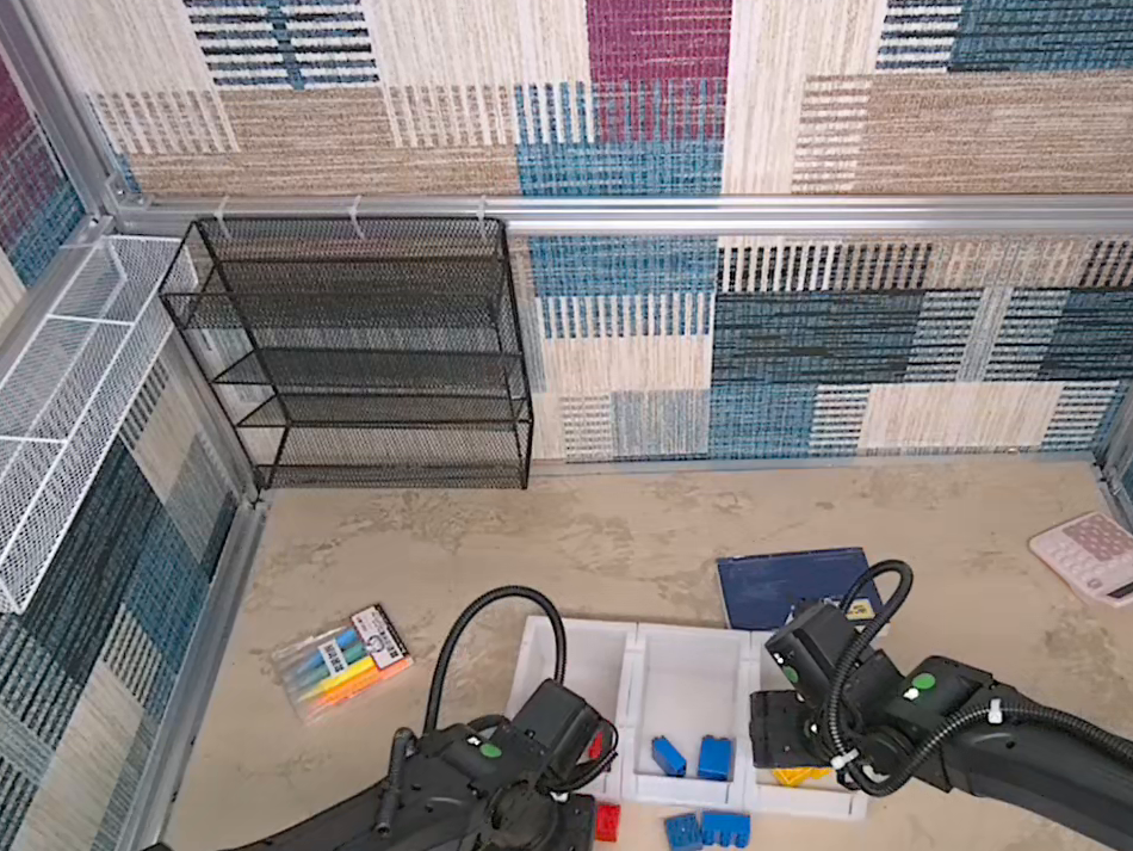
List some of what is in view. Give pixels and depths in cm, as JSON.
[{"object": "pink calculator", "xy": [1118, 567], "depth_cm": 108.8}, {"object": "black wire shelf rack", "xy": [334, 350], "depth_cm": 111.2}]
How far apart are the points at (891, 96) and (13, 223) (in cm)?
83.1
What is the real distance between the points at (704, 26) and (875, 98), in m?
0.19
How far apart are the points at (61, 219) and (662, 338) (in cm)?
63.9
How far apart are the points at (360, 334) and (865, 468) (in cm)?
67.4
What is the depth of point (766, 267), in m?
1.05
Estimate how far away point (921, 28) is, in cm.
83.6
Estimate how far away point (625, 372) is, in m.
1.16
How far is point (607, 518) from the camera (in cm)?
117.3
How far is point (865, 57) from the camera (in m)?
0.86
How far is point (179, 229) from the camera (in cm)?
91.9
